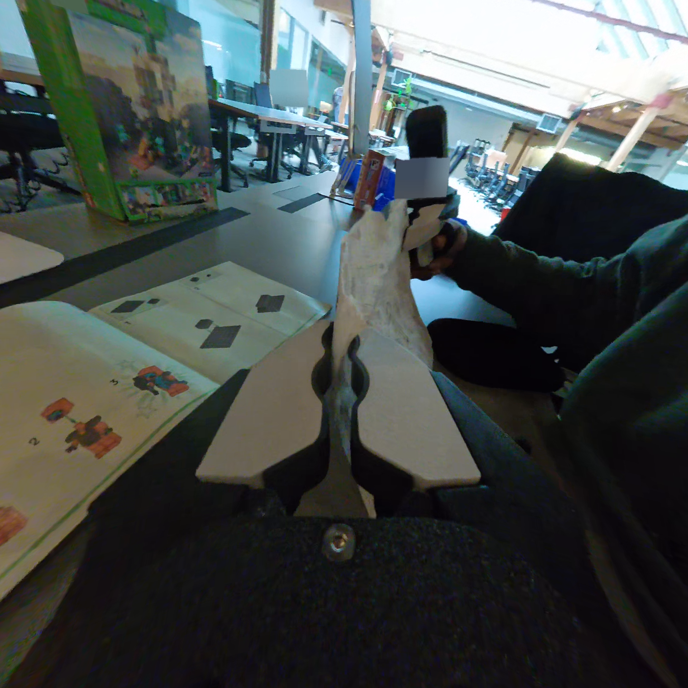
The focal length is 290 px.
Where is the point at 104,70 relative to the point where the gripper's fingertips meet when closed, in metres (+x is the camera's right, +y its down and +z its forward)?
(-0.299, -0.334, 0.218)

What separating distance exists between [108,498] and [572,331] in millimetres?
526

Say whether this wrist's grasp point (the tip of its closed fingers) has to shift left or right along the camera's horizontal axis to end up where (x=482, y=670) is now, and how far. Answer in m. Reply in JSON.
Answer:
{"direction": "right", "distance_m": 0.019}

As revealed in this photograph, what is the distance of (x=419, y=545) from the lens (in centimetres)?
4.9

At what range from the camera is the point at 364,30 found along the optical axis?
36.46 inches

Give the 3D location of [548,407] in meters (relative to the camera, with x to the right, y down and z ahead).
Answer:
(0.247, 0.076, 0.348)

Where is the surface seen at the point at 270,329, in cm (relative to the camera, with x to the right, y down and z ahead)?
(-8.4, -1.7, 33.2)

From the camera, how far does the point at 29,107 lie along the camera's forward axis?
1.454 metres

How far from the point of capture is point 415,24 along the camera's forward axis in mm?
4915

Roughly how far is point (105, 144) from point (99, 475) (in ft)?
1.472

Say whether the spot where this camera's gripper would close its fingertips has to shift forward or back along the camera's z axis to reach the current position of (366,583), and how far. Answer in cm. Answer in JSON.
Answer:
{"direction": "back", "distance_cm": 9.9}

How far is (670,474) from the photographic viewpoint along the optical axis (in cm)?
21.3

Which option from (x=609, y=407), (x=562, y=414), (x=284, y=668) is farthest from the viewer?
(x=562, y=414)

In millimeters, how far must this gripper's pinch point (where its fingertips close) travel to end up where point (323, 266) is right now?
386

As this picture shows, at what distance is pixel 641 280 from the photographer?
0.334 m

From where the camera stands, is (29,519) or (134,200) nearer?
(29,519)

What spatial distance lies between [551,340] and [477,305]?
142 millimetres

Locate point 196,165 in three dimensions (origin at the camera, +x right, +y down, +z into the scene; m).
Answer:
(-0.262, -0.317, 0.514)

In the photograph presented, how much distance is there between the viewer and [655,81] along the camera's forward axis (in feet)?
15.170

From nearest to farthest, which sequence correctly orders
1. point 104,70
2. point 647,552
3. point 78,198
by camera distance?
1. point 647,552
2. point 104,70
3. point 78,198

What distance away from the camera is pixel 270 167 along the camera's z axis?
3.797 m

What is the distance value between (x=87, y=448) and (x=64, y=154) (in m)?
3.252

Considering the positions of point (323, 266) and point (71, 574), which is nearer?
point (71, 574)

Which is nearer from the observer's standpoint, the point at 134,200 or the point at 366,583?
the point at 366,583

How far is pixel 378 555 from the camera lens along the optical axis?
0.048m

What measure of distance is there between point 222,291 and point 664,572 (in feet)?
1.523

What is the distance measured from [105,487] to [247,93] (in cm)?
644.7
